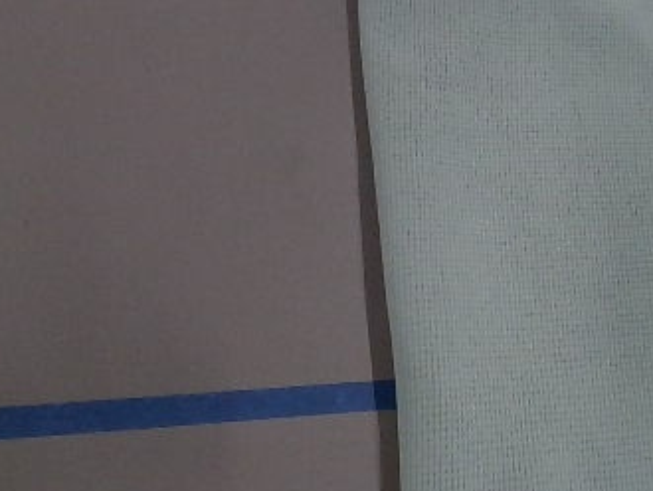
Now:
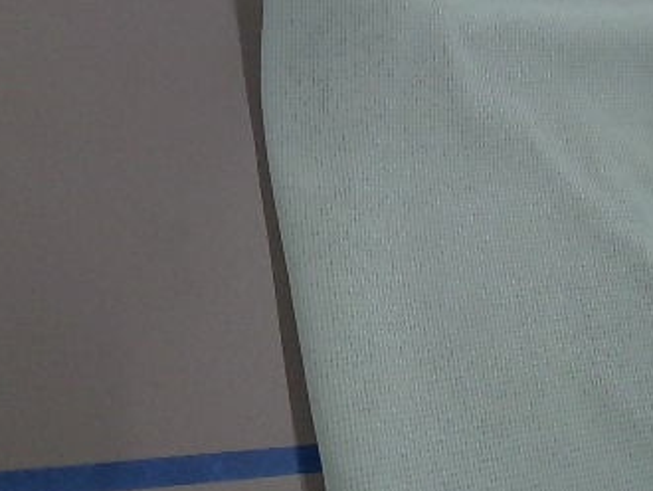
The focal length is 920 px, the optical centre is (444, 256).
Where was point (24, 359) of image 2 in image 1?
[146, 283]
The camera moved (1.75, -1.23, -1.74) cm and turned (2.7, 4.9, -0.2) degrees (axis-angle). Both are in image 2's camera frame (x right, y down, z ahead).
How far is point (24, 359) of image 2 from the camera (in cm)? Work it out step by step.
Match in image 1: (146, 283)
Lens distortion: small
Without the rotation = (146, 283) rotated by (-2.7, -4.9, 0.2) degrees = (55, 327)
Parallax in y = 327 - 359 = -32 px
Pixels from centre = 327 - 256 = 71 px
Depth = (focal length * move down - pixels from centre * move ahead) / parallax = (920 * (-1.23) - 71 * (-1.74)) / (-32) = (-1131.6 - (-123.54)) / (-32) = -1008.06 / (-32) = 31.5 cm
